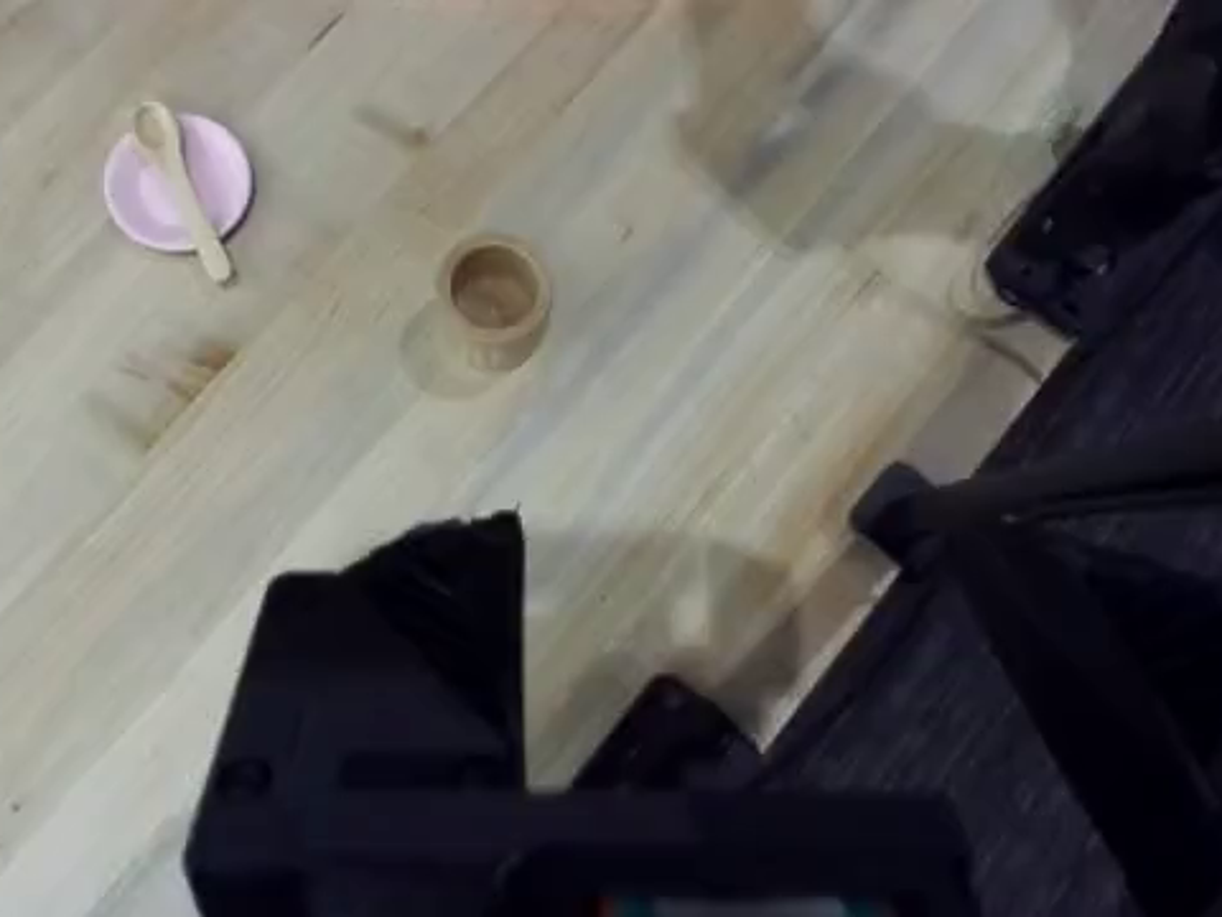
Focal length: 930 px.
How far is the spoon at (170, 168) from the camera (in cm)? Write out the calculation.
Real span ≈ 10.7 cm
Opposite edges: (146, 102), (211, 279)
Span in the image = sqrt((211 - 146)^2 + (279 - 102)^2) = 189 px
Distance = focal length * real span / span in the image = 930 * 10.7 / 189 = 52.7 cm
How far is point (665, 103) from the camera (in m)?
0.541
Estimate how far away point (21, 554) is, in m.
0.486
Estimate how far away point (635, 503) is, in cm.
50.8
